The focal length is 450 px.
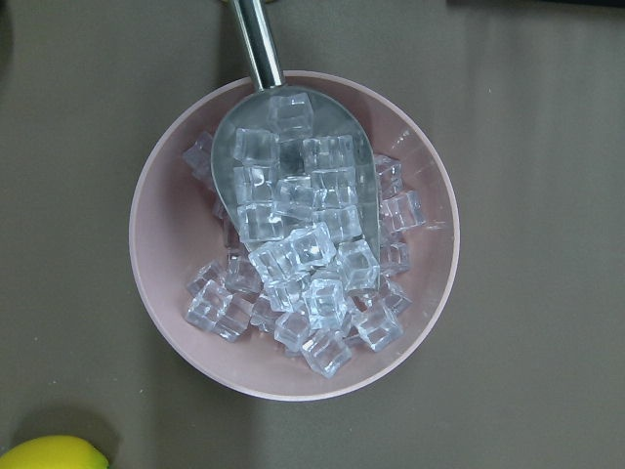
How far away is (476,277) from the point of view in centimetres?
36.9

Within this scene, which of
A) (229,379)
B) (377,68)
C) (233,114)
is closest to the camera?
(233,114)

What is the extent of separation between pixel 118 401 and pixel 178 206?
0.606 feet

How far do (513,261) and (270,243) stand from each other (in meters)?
0.209

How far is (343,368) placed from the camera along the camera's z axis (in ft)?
0.975

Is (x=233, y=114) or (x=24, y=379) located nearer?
(x=233, y=114)

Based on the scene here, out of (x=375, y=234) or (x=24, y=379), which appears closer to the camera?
(x=375, y=234)

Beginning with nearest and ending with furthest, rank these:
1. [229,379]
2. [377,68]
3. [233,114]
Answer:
[233,114] < [229,379] < [377,68]

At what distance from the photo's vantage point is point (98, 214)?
0.369 m

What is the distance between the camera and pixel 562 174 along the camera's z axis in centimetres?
36.4

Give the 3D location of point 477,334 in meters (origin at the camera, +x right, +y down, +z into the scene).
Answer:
(0.134, 0.084, 0.372)

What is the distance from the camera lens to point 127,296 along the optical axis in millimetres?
373

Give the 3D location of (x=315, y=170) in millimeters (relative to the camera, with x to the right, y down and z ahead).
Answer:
(1, -39, 281)

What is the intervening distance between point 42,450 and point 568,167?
1.549 feet

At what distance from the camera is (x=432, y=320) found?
0.899ft

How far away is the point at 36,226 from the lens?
370 mm

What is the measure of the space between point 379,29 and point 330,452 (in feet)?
1.143

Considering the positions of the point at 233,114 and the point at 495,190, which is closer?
the point at 233,114

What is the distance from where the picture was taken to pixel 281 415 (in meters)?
0.377

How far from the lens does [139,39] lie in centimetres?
36.1

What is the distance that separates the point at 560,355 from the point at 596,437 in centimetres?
7.8

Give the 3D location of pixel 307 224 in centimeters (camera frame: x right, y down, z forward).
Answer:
(-0.4, -0.5, 28.1)

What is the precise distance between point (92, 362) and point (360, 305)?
234 millimetres
